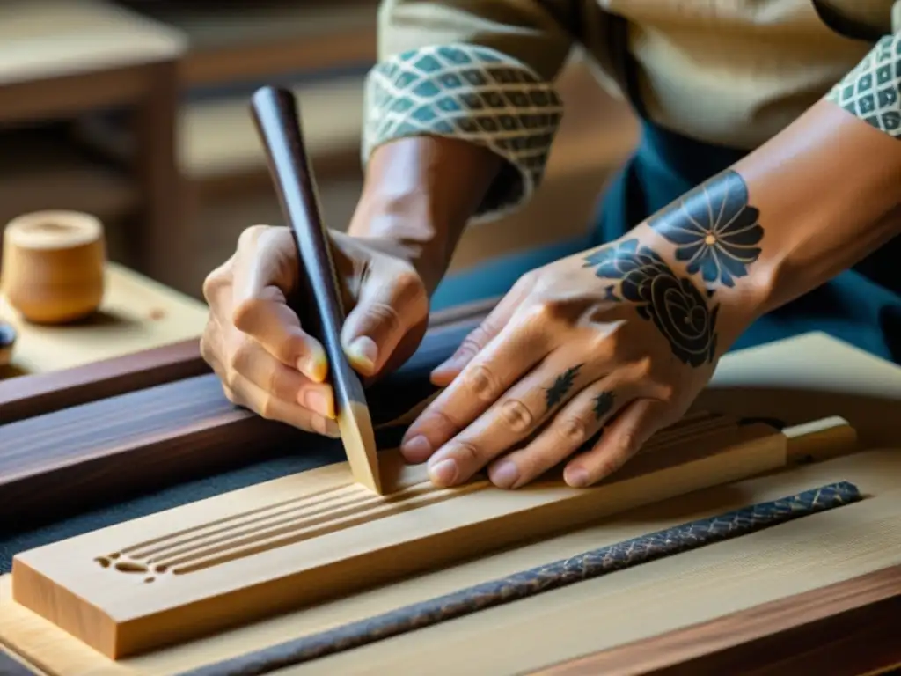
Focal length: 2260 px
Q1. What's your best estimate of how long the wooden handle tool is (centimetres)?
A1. about 21.1 centimeters

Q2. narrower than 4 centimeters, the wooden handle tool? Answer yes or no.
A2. yes

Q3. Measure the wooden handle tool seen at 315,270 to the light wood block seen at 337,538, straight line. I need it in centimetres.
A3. about 17.1 centimeters

